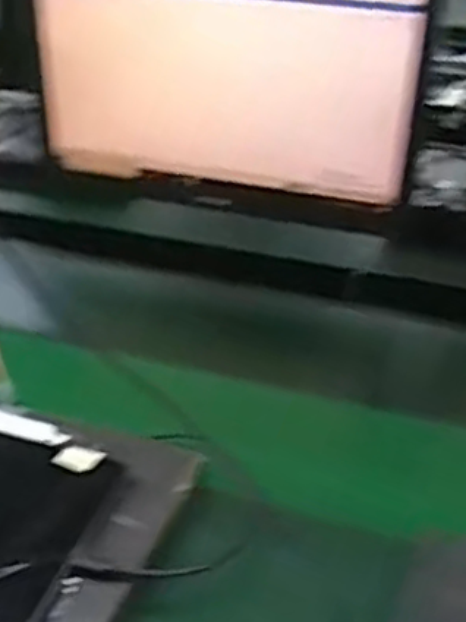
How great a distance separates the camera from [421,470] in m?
0.799

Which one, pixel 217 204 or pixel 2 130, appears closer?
pixel 217 204

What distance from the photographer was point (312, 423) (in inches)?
32.29

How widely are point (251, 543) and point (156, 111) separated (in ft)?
1.440

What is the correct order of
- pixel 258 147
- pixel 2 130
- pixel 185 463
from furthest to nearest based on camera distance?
pixel 2 130, pixel 258 147, pixel 185 463

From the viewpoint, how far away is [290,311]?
2.941ft

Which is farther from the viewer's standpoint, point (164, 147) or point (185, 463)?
point (164, 147)

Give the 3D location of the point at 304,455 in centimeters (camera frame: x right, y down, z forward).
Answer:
(6.4, 12.9, 81.7)

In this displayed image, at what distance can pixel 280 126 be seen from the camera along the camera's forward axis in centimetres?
84.5

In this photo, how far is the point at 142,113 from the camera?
2.888ft

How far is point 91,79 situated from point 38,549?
19.01 inches

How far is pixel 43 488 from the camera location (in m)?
0.576

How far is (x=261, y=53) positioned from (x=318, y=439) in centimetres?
33.4

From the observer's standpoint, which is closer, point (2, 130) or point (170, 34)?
point (170, 34)

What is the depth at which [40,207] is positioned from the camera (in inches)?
40.44

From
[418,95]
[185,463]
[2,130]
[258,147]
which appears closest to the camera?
[185,463]

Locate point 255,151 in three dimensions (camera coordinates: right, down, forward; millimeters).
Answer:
(19, -140, 862)

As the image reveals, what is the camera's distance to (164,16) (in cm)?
83.8

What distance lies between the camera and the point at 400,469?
80.5cm

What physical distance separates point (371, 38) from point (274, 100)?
0.327 ft

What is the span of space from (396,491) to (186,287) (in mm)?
276

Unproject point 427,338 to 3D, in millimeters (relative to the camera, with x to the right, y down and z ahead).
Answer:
(178, 27, 863)

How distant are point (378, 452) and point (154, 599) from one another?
0.325 meters
